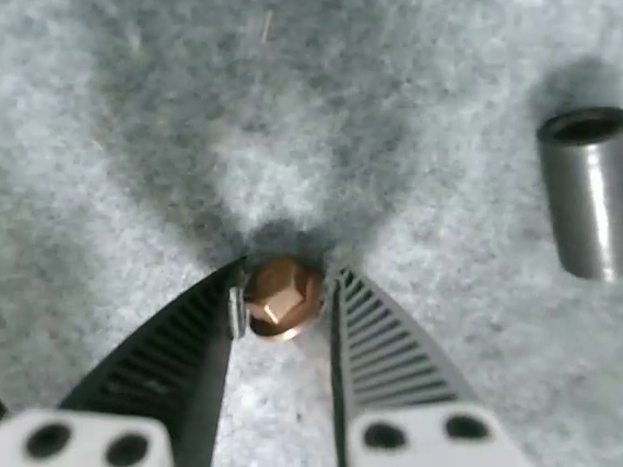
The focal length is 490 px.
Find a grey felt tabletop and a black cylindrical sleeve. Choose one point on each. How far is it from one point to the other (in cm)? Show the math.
Grey felt tabletop: at (120, 95), depth: about 10.0 cm
Black cylindrical sleeve: at (585, 205), depth: about 10.7 cm
Gap in the image plane: about 10.0 cm
Depth gap = 10.7 - 10.0 = 0.7 cm
Distance = sqrt(gap in the image plane^2 + depth gap^2) = sqrt(10.0^2 + 0.7^2) = 10.0 cm
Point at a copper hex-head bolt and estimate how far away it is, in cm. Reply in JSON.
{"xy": [275, 303], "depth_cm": 11.2}
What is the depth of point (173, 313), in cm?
10.6
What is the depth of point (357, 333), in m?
0.101
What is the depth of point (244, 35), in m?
0.095
